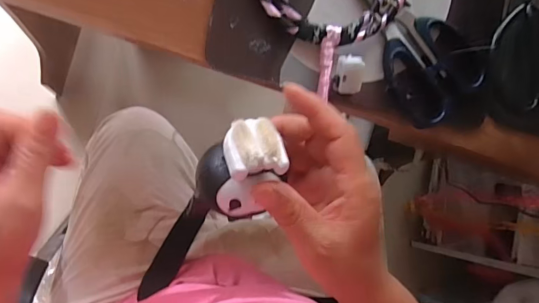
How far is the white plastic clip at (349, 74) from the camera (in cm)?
31.3
